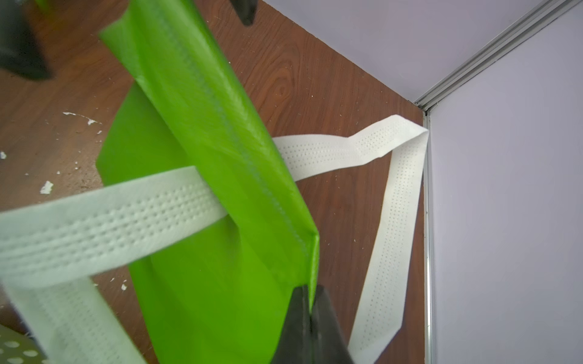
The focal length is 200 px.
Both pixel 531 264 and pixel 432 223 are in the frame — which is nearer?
pixel 531 264

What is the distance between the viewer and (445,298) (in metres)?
0.372

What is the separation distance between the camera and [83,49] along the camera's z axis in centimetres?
27.8

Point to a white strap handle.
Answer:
(393,188)

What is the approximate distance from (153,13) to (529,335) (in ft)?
1.552

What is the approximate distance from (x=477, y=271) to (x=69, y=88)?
64.8cm

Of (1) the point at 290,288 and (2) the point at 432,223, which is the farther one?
(2) the point at 432,223

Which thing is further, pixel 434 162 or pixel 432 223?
pixel 434 162

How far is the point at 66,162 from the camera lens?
0.234 m

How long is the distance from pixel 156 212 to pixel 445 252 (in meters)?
0.484

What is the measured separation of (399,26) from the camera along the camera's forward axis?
474mm

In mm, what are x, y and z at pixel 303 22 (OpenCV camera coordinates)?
(13, -373, 509)

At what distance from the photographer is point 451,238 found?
1.303 feet

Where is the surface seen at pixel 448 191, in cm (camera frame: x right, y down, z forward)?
(31.8, 1.7, 43.2)

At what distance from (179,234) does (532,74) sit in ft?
1.945

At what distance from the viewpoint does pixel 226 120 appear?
72 mm

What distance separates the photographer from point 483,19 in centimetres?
42.9

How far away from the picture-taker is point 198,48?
6.4 cm
